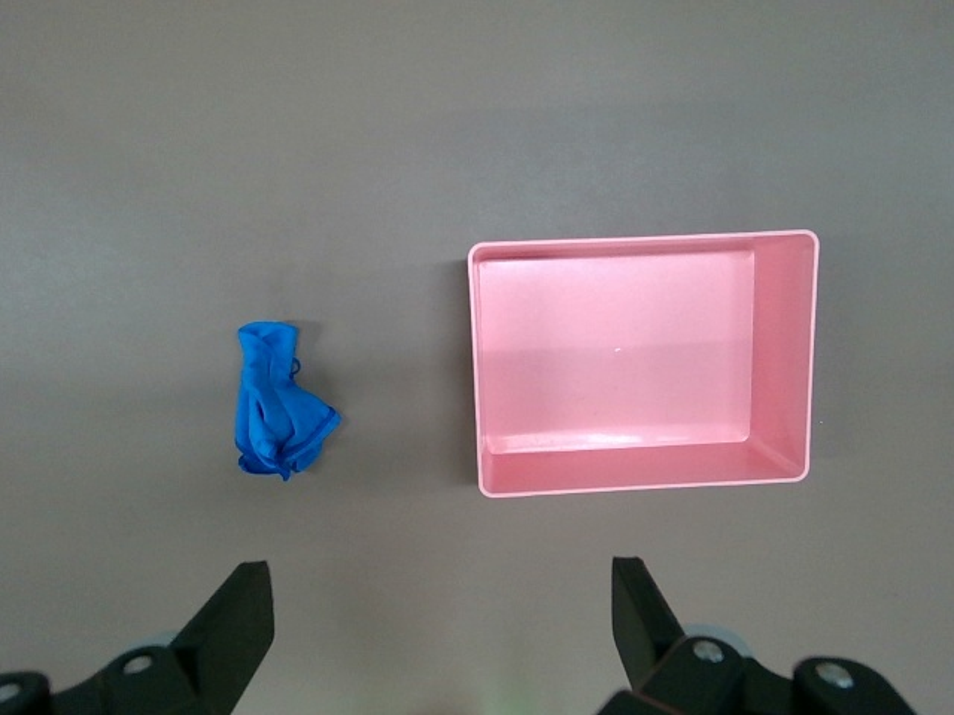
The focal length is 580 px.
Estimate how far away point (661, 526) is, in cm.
65.3
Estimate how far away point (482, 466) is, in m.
0.549
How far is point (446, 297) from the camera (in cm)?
61.1
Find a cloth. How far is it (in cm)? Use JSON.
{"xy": [283, 423], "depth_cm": 59.4}
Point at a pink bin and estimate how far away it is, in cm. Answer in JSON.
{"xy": [644, 364], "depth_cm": 62.3}
